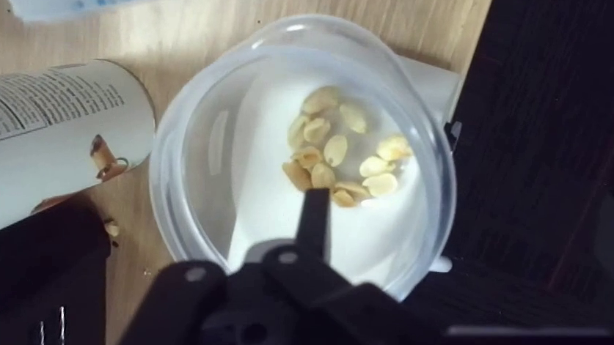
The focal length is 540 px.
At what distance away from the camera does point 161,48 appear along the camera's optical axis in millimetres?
311

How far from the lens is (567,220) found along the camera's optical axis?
39.27 inches

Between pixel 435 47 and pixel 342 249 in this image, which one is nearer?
pixel 342 249

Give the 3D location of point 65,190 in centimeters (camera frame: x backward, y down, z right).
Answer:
(-27.7, 0.8, -11.6)

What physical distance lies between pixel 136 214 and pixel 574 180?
2.836 feet

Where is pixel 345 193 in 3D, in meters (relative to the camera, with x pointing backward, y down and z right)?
(-0.227, 0.009, 0.016)

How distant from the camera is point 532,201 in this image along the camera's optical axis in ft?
3.306

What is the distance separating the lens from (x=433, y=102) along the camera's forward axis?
0.223 meters

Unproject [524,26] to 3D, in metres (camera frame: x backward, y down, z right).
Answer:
(-0.908, -0.261, 0.386)

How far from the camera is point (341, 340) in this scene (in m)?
0.092

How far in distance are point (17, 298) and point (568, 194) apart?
36.82 inches

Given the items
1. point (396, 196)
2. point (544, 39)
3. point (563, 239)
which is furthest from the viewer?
point (563, 239)

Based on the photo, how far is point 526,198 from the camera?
3.313 ft

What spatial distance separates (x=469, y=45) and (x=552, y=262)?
919 millimetres

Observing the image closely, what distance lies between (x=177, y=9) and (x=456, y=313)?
1.009m

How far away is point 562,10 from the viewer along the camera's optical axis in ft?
2.884

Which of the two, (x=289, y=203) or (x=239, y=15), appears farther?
(x=239, y=15)

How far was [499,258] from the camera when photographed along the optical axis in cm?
106.9

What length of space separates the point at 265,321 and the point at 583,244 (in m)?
1.045

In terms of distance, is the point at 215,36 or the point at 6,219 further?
the point at 215,36

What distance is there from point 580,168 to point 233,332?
993 millimetres

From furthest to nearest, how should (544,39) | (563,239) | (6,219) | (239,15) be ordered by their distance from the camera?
(563,239)
(544,39)
(239,15)
(6,219)

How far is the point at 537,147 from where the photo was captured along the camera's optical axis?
97.1cm
